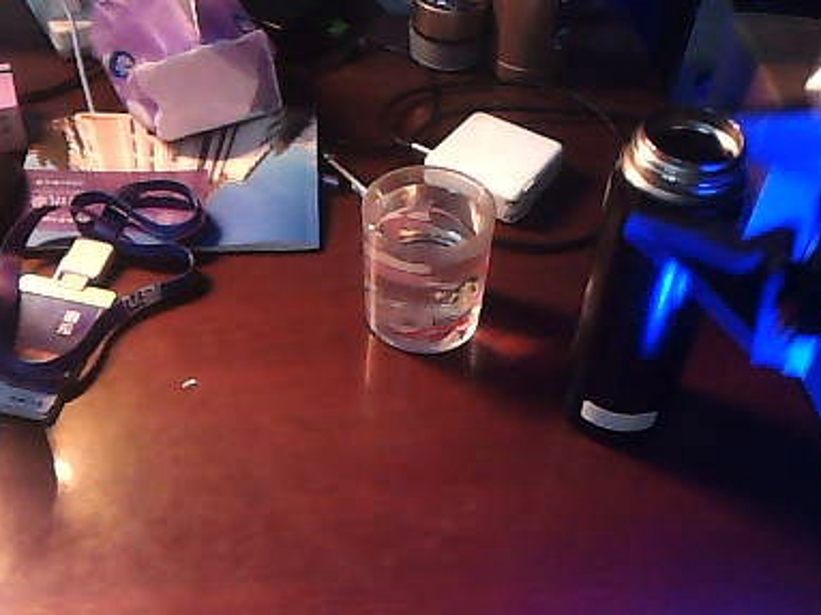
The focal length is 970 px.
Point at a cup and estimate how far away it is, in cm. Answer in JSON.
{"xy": [429, 213], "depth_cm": 58.6}
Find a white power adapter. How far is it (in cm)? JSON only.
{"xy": [500, 153], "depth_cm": 71.6}
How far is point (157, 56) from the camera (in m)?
0.704
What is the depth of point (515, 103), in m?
0.811
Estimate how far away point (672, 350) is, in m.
0.520
